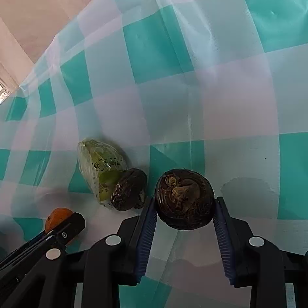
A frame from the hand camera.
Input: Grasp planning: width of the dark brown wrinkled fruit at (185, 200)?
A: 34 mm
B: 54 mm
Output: A
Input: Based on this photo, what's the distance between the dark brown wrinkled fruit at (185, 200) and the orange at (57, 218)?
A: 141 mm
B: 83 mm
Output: A
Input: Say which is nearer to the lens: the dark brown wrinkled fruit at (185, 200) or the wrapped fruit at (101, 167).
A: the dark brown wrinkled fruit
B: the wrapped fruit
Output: A
